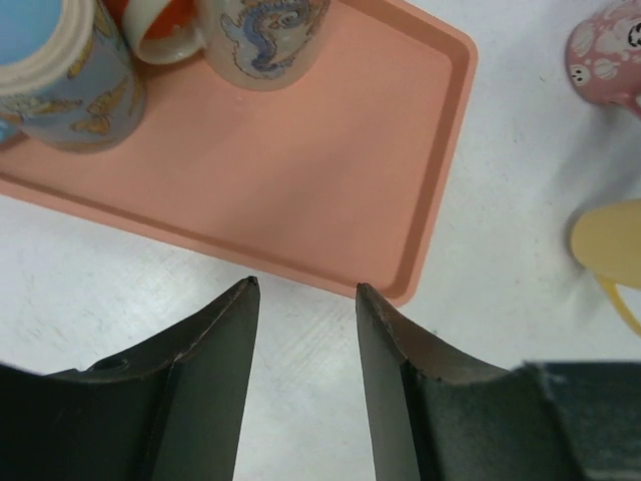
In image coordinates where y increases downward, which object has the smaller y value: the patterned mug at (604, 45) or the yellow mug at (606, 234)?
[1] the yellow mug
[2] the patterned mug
2

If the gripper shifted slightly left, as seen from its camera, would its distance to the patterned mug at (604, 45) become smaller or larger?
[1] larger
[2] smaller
1

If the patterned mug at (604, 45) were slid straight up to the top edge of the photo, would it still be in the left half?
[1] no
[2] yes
1

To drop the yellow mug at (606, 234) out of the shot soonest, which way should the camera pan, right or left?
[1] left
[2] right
1

